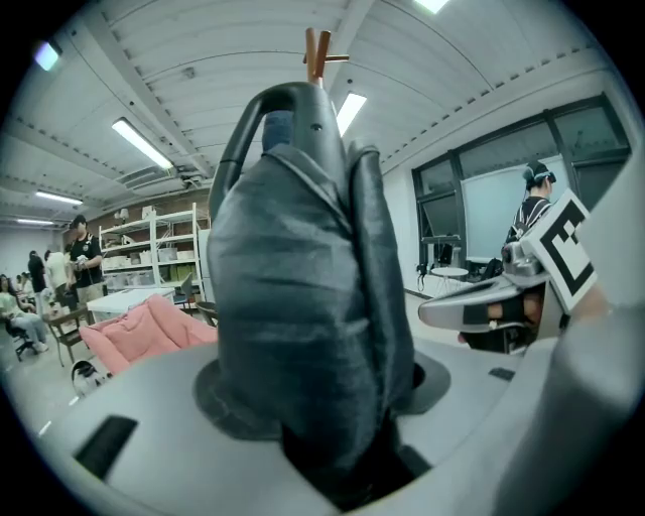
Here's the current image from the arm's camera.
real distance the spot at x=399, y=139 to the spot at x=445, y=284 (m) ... 2.5
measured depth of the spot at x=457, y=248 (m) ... 2.1
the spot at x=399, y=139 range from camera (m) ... 2.0
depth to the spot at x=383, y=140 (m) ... 2.1
